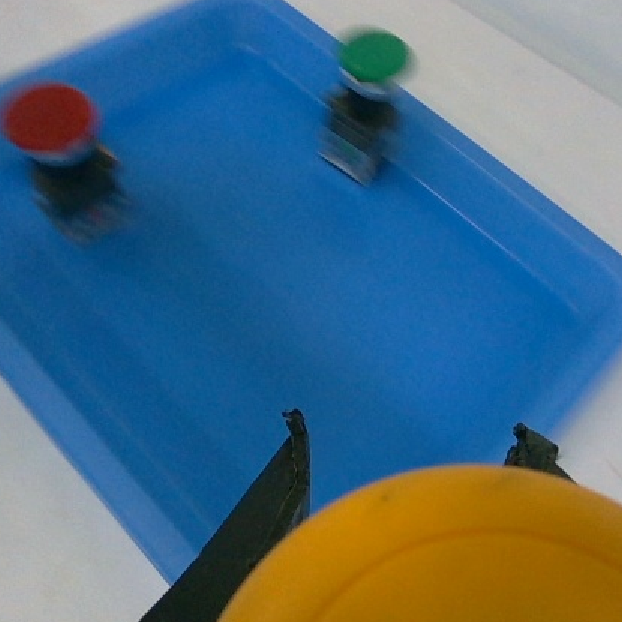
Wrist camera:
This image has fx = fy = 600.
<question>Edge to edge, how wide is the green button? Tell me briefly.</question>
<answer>Around 34 mm, I'd say.</answer>
